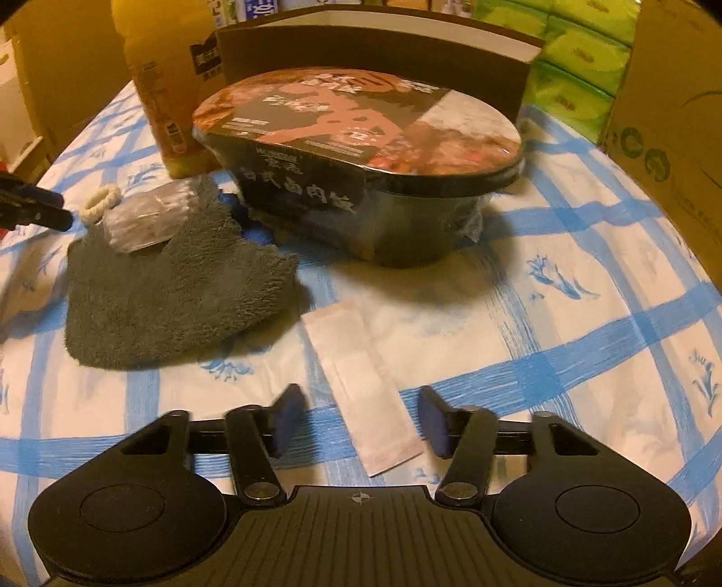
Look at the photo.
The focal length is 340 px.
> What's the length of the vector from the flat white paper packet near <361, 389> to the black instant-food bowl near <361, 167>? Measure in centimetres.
Approximately 10.3cm.
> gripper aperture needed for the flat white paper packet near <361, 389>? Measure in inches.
About 1.2in.
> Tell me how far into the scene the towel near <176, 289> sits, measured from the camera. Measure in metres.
Looks like 0.173m.
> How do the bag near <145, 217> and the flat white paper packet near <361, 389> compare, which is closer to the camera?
The flat white paper packet is in front.
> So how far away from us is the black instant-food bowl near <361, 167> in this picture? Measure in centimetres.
Maybe 13.0cm.
